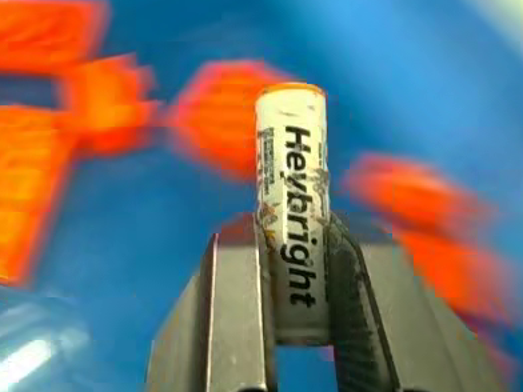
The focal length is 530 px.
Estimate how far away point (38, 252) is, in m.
0.16
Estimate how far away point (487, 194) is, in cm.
15.0
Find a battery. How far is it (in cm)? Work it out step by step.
Pixel: (294, 210)
Edges: (292, 83), (296, 344)
Size in pixels = √((296 - 292)² + (344 - 83)²) = 261 px
Real size ≈ 4.8 cm
Depth = focal length × real size / size in pixels = 530 × 4.8 / 261 = 9.7 cm
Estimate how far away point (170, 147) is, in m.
0.18
